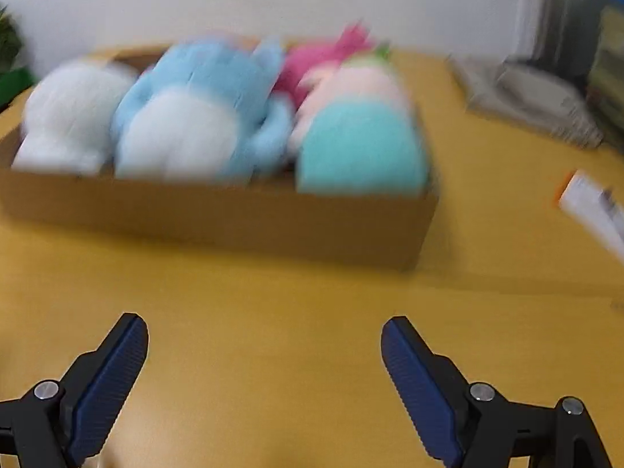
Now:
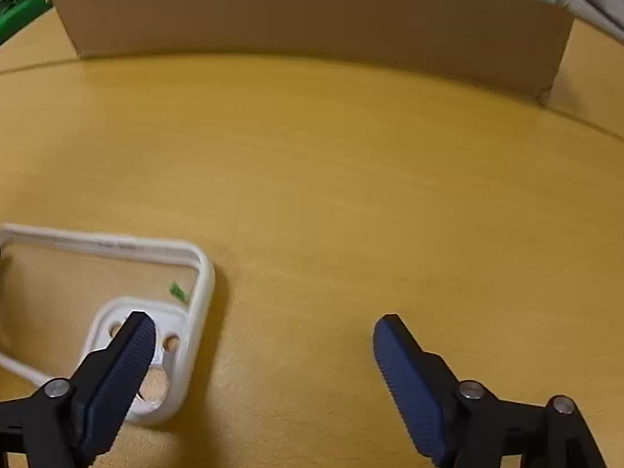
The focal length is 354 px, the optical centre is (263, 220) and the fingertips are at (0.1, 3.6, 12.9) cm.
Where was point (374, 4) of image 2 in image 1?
[230, 218]
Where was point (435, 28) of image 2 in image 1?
[289, 234]
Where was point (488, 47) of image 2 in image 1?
[344, 242]
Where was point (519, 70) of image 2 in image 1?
[379, 254]
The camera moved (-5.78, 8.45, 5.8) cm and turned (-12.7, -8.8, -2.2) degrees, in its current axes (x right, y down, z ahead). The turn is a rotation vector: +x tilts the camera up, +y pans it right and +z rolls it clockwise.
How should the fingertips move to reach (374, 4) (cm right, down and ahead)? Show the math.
Match in image 1: (230, 218)
Lens distortion: too large to triangulate
Depth ≈ 19.2 cm
Right of the camera ≈ 7.3 cm
Down from the camera ≈ -14.2 cm
From the fingertips = (right, down, depth) − fingertips = (7.3, -14.2, 19.2) − (0.1, 3.6, 12.9) = (7.2, -17.8, 6.3) cm
Would closing now pinch that exact spot? no
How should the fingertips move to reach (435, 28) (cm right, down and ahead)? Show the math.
Match in image 1: (289, 234)
Lens distortion: too large to triangulate
Depth ≈ 19.0 cm
Right of the camera ≈ 11.5 cm
Down from the camera ≈ -12.8 cm
From the fingertips = (right, down, depth) − fingertips = (11.5, -12.8, 19.0) − (0.1, 3.6, 12.9) = (11.4, -16.4, 6.1) cm
Would closing now pinch that exact spot? no
